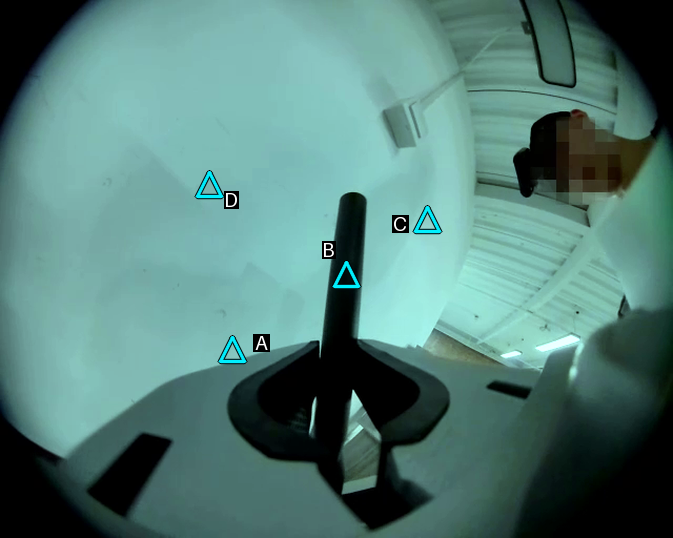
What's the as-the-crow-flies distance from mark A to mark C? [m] Approx. 0.602 m.
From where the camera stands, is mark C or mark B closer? Mark B.
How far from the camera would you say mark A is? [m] Approx. 0.181 m.
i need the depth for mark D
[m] Approx. 0.119 m.
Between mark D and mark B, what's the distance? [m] Approx. 0.157 m.
